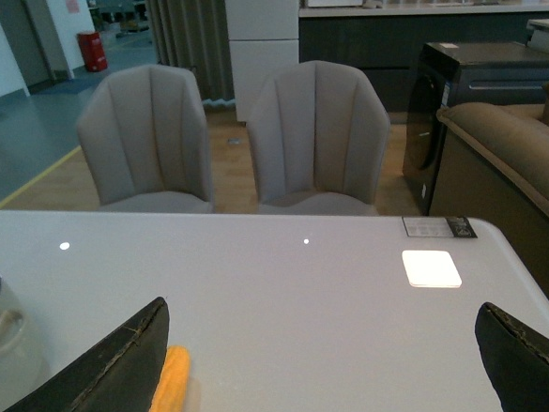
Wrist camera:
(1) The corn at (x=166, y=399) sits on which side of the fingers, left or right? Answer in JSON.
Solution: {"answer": "left"}
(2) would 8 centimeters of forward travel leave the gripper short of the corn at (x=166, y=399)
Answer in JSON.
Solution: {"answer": true}
